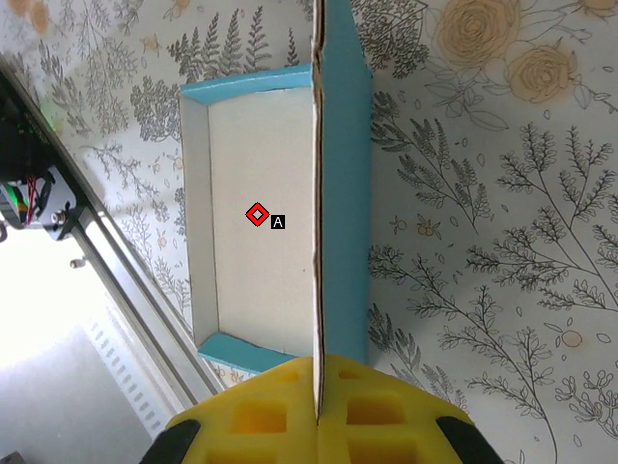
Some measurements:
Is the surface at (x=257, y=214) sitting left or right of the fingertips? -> Left.
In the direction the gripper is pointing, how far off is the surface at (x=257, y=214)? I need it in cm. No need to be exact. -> 18 centimetres.
